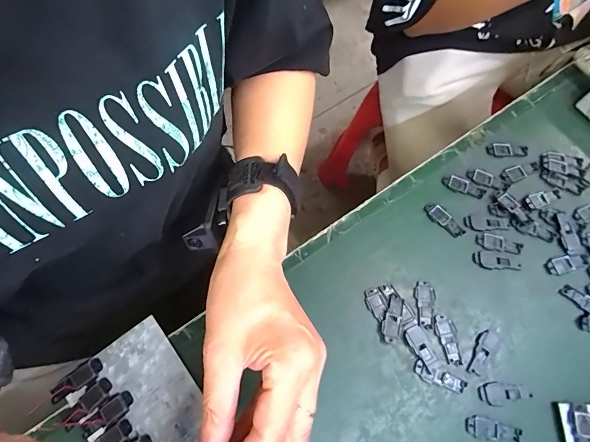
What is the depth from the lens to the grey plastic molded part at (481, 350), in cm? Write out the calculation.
Edge pixels: (491, 330), (476, 375)
Actual size parallel to the image plane: about 3.9 cm
Apparent size = sqrt((491 - 476)^2 + (375 - 330)^2) = 47 px
Focal length: about 370 px
Distance from the camera = focal length * actual size / apparent size = 370 * 3.9 / 47 = 30.7 cm
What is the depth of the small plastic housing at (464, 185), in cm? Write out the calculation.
Edge pixels: (442, 179), (485, 193)
Actual size parallel to the image plane: about 4.4 cm
Apparent size = sqrt((485 - 442)^2 + (193 - 179)^2) = 45 px
Distance from the camera = focal length * actual size / apparent size = 370 * 4.4 / 45 = 36.2 cm
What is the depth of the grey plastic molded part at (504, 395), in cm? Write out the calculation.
Edge pixels: (477, 388), (531, 397)
Actual size parallel to the image plane: about 4.3 cm
Apparent size = sqrt((531 - 477)^2 + (397 - 388)^2) = 55 px
Distance from the camera = focal length * actual size / apparent size = 370 * 4.3 / 55 = 28.9 cm
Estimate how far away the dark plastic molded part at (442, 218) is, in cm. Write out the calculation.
Edge pixels: (428, 204), (459, 236)
Actual size parallel to the image plane: about 4.1 cm
Apparent size = sqrt((459 - 428)^2 + (236 - 204)^2) = 45 px
Distance from the camera = focal length * actual size / apparent size = 370 * 4.1 / 45 = 33.7 cm
